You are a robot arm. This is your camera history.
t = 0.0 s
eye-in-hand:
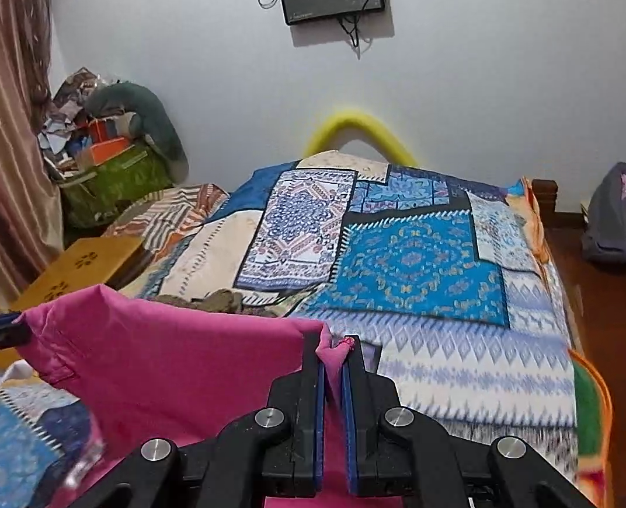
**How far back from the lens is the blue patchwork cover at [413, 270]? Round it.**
0.48 m

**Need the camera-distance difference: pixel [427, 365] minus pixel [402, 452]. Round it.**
0.29 m

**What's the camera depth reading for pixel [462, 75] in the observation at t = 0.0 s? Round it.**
1.20 m

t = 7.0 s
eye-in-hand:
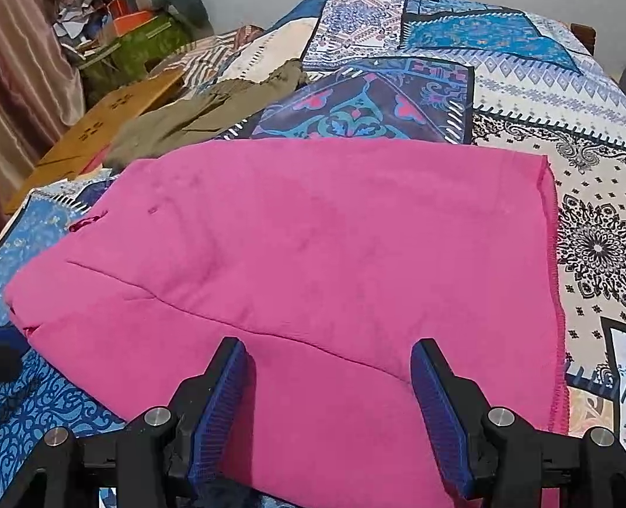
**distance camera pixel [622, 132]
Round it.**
0.26 m

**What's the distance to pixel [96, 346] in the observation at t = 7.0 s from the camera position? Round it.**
0.12 m

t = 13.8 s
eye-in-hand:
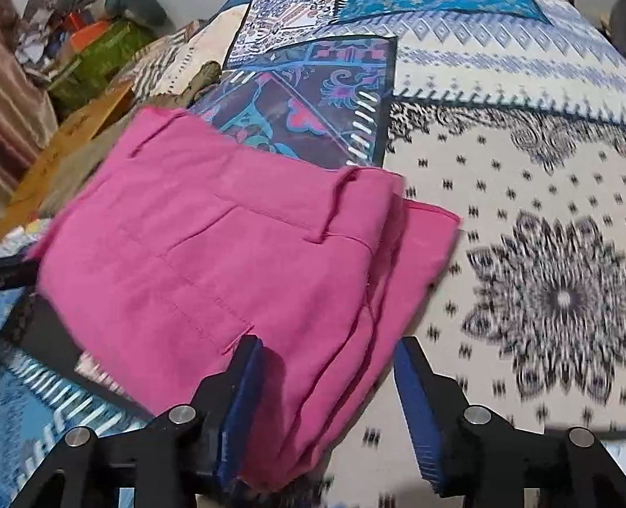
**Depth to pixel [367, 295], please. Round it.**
0.14 m

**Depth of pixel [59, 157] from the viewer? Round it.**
0.68 m

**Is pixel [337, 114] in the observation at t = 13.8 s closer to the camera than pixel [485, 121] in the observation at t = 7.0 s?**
yes

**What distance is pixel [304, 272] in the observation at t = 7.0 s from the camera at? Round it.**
0.15 m

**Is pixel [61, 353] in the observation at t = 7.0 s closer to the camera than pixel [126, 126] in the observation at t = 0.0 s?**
yes

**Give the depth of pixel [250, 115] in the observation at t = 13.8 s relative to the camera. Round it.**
0.26 m

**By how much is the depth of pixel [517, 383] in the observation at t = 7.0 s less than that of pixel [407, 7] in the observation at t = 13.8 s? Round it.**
0.19 m

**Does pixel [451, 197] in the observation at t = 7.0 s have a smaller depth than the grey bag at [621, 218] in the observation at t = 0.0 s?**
yes

